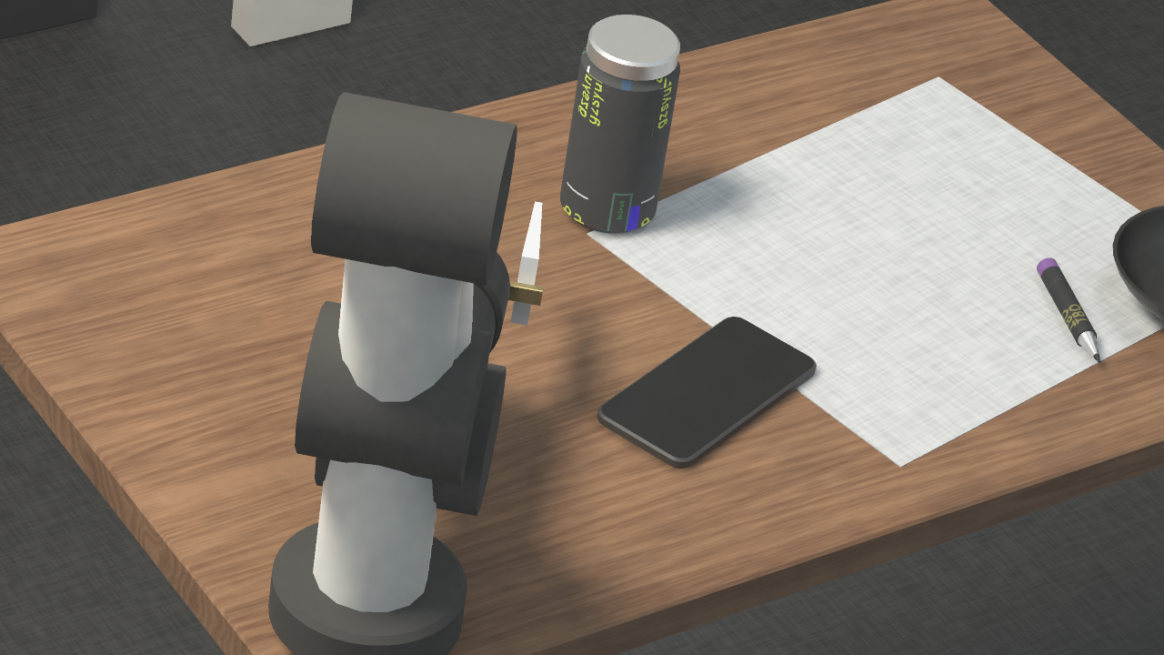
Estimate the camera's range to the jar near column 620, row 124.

Roughly 8.7 ft.

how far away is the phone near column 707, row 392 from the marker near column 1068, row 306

Roughly 0.9 ft.

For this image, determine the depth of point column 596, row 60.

Roughly 8.7 ft.

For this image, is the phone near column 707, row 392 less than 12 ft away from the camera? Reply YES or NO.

YES.

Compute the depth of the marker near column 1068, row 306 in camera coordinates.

Roughly 8.8 ft.

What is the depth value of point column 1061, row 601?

Roughly 11.9 ft.

